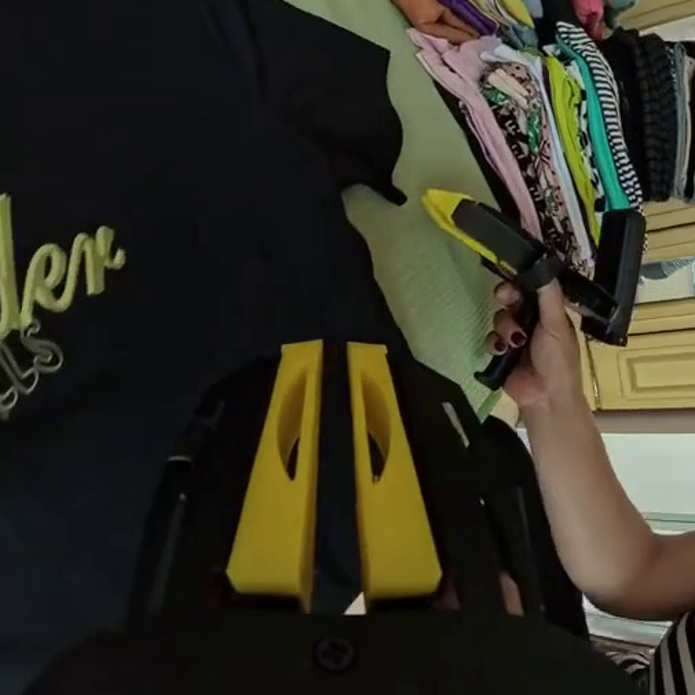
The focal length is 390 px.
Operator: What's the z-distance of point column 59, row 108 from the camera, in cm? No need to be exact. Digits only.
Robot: 24
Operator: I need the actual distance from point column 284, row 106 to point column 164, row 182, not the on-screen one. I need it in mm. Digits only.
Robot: 181
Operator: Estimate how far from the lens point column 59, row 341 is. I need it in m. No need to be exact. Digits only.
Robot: 0.24
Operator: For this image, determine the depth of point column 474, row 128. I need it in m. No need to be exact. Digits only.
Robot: 0.71
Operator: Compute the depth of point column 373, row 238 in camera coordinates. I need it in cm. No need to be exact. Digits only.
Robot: 48
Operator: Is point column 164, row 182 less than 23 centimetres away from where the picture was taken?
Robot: No
